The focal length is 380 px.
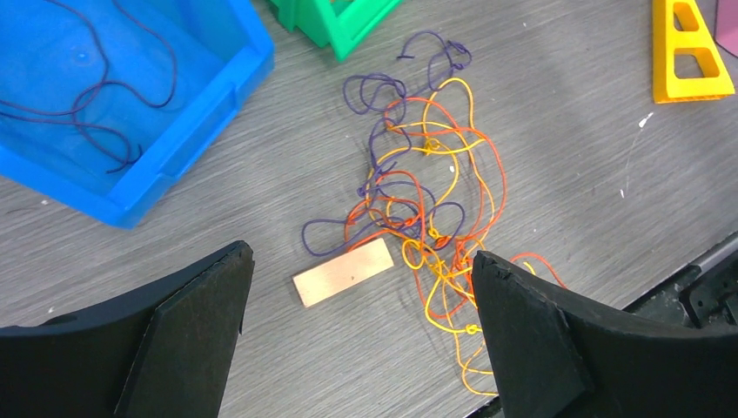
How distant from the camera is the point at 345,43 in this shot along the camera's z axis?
282mm

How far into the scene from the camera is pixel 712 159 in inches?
16.10

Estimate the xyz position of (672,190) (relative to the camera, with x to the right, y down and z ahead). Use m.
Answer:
(0.318, -0.021, 0.390)

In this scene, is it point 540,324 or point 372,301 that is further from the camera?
point 372,301

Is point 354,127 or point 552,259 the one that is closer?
point 354,127

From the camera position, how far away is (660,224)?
0.381 m

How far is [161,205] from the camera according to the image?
0.272 meters

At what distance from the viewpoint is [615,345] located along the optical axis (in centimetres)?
6.3

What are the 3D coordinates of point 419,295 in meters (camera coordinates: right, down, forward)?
(0.041, 0.071, 0.310)

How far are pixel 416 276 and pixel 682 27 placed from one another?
1.390ft

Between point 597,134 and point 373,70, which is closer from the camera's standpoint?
point 373,70

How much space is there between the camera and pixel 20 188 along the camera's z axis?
252 millimetres

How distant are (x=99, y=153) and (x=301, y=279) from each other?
0.168 m

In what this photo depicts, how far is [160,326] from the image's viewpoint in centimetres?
8.2

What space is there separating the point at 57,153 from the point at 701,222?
1.916 feet

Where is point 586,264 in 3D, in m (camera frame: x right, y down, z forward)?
(0.205, 0.051, 0.353)

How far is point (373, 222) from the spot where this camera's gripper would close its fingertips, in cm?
15.7

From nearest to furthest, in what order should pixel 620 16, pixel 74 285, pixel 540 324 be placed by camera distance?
pixel 540 324 → pixel 74 285 → pixel 620 16

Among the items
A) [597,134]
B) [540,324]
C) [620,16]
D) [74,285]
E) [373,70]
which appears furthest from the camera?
[620,16]

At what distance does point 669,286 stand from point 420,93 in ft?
1.036

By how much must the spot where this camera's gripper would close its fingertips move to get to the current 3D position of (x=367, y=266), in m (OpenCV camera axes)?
(0.002, 0.024, 0.139)

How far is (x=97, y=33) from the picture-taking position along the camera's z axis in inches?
10.76

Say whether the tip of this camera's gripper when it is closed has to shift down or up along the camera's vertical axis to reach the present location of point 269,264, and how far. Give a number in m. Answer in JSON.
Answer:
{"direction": "down", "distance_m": 0.023}

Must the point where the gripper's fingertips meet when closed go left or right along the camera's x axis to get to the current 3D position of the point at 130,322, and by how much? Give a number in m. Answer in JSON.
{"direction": "left", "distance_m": 0.043}

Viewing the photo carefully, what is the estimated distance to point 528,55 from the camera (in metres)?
0.367

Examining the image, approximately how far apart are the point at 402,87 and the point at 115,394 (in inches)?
12.07

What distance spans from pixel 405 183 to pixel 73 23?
0.902 feet
